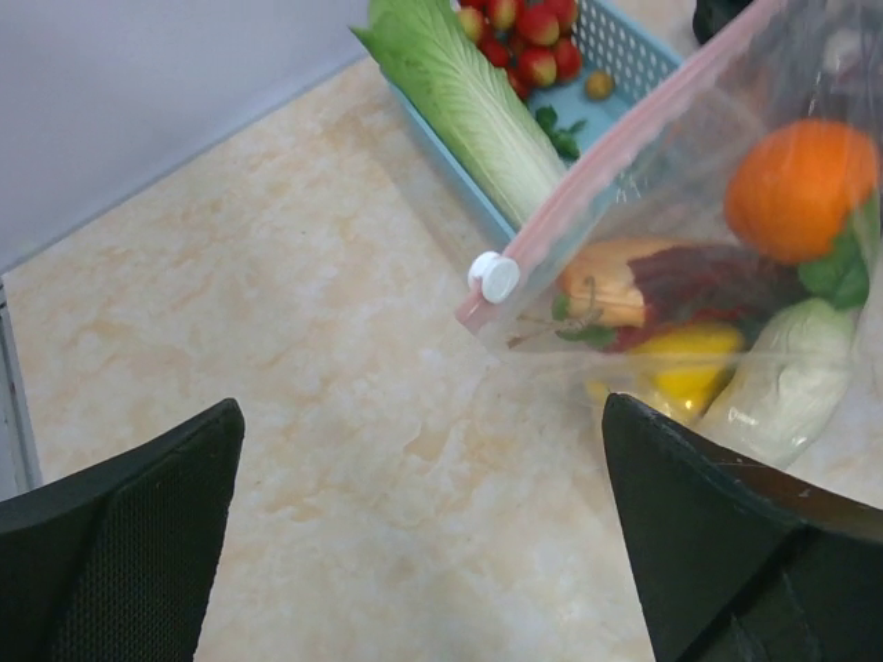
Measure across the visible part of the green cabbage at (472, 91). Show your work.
Physical size ≈ 7.5 cm
Edges: (430, 125), (500, 69)
Size in the image = √((500 − 430)² + (125 − 69)²) = 90 px
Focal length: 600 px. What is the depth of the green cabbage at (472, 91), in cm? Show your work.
Distance from the camera = focal length × physical size ÷ size in the image = 600 × 7.5 ÷ 90 = 50.0 cm
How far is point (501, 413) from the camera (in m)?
0.480
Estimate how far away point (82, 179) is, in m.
0.689
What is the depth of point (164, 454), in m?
0.100
